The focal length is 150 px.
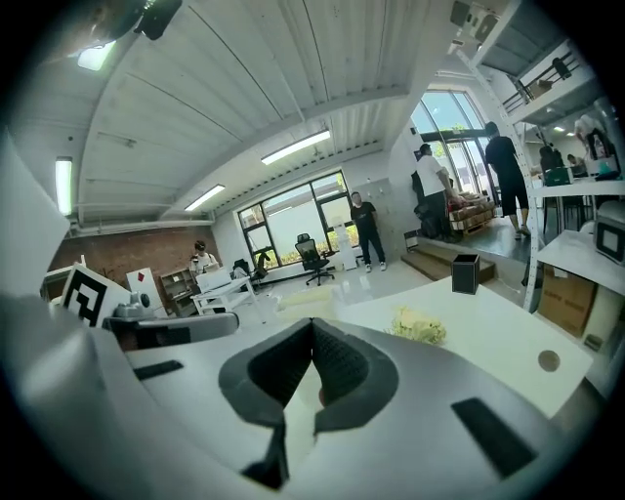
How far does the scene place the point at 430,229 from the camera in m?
2.570

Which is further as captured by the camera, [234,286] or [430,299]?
[234,286]

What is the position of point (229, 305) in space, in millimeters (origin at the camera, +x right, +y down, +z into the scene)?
(-1035, 728, 1662)

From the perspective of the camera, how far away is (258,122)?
1668 mm

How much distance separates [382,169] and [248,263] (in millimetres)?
4744

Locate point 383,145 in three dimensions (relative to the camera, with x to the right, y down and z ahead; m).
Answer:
(1.792, -2.554, 3.054)

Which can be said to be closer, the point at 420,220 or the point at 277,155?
the point at 277,155

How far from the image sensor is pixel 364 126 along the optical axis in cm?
240.9

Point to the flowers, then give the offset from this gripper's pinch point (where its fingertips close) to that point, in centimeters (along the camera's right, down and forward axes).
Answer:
(420, 327), offset (23.3, 11.3, 13.7)

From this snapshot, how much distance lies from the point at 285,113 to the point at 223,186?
1715 mm

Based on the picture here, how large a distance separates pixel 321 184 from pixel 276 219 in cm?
167.8

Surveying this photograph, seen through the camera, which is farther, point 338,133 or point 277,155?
point 338,133

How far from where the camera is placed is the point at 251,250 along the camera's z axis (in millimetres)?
4626

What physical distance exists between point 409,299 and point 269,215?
174.08 inches

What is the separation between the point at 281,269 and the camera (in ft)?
13.985

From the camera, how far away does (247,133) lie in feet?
5.909

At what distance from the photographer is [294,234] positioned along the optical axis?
431.0cm

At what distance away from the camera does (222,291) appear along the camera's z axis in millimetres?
1645
